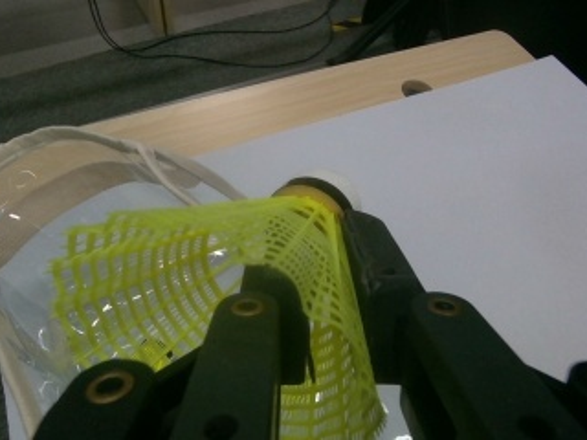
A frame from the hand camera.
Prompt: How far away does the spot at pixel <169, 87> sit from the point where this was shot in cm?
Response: 138.9 cm

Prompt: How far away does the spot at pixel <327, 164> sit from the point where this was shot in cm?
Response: 45.7 cm

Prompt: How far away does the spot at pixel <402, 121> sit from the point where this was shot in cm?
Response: 50.9 cm

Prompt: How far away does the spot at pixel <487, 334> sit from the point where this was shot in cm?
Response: 6.4 cm

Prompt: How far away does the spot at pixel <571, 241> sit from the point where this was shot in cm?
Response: 45.4 cm

